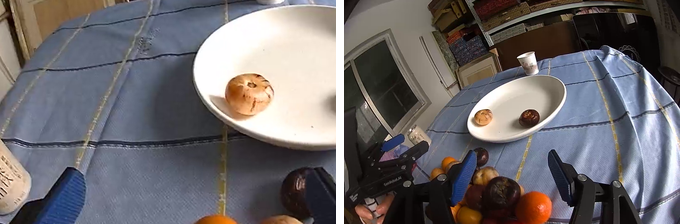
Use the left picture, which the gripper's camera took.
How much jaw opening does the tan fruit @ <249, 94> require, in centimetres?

4.5 cm

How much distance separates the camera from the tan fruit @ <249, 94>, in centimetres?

26.4 cm

